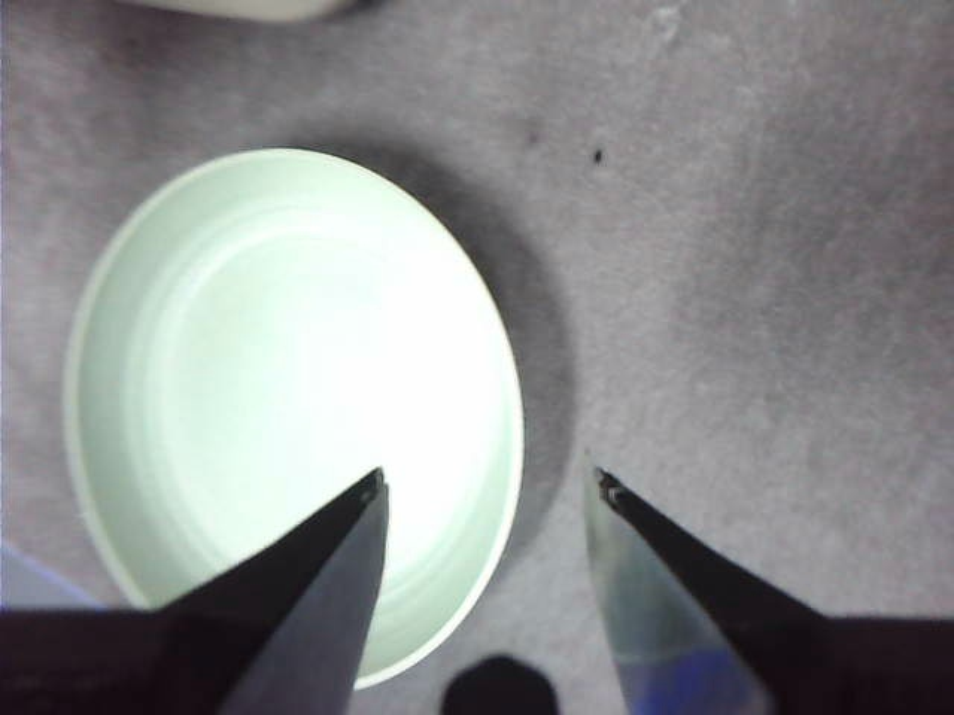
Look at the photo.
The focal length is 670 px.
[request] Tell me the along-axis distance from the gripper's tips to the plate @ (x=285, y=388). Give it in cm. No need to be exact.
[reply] 14 cm.
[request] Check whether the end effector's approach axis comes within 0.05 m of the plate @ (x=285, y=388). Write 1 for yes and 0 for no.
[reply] 0
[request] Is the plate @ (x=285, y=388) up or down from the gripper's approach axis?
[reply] Down.
